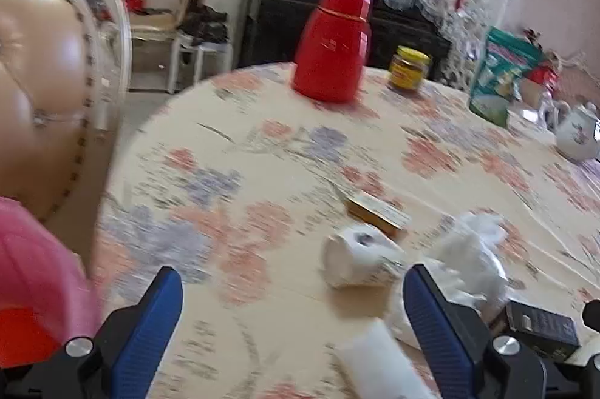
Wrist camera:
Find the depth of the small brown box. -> 399 millimeters.
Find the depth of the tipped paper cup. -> 284 millimeters.
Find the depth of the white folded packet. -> 199 millimeters.
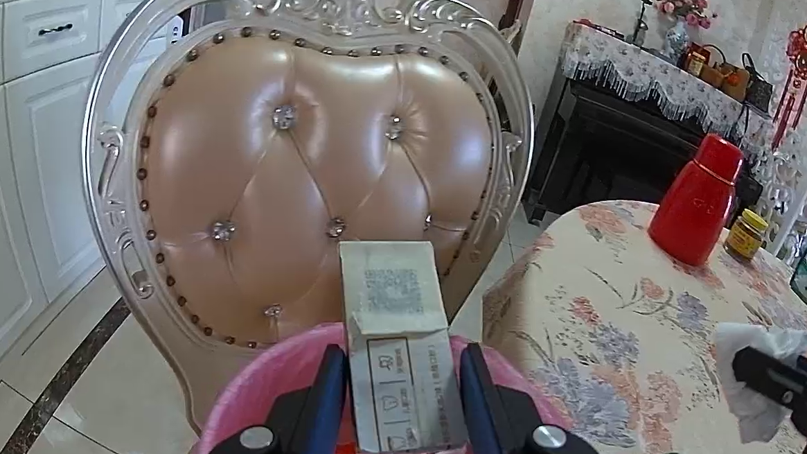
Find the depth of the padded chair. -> 413 millimeters.
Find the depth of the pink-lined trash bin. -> 245 millimeters.
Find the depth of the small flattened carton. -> 121 millimeters.
